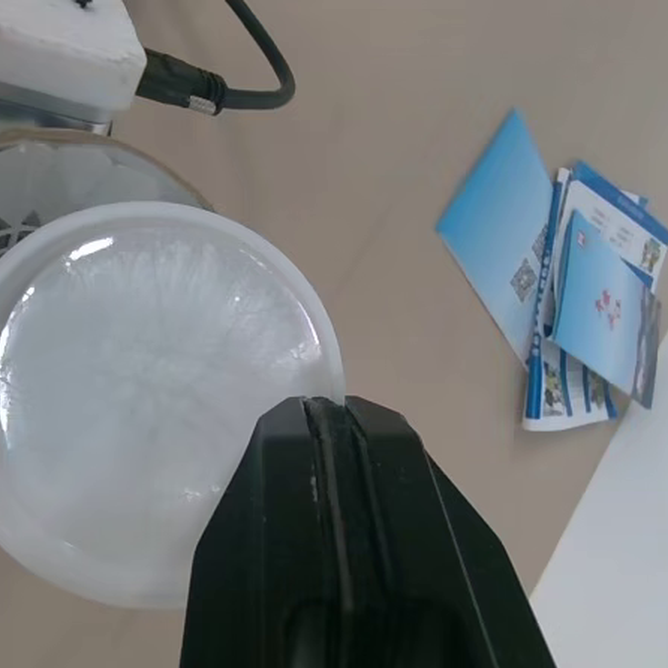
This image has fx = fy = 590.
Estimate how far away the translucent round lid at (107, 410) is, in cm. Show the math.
Actual size ≈ 7.0 cm
Opposite edges: (2, 547), (248, 229)
Apparent size = √((248 - 2)² + (547 - 229)²) = 402 px
Depth = focal length · actual size / apparent size = 590 · 7.0 / 402 = 10.3 cm
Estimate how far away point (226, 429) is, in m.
0.113
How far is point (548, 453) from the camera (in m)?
0.498
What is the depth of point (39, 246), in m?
0.096
